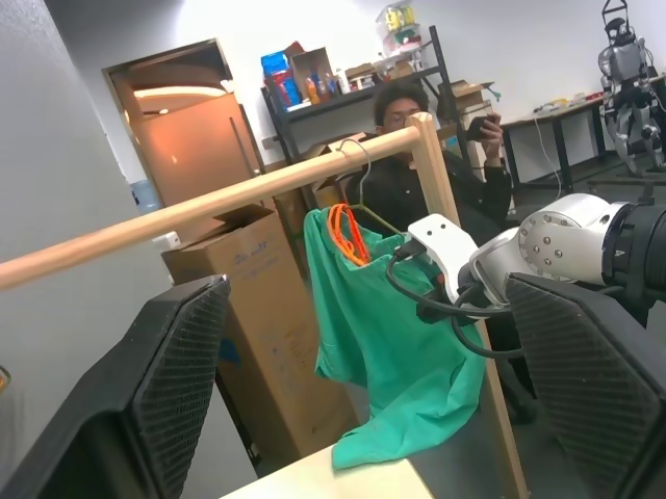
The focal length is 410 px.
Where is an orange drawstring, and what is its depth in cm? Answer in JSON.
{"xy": [355, 250], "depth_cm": 54.8}
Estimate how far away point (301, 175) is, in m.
0.510
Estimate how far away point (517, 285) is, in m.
0.099
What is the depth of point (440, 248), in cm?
36.0
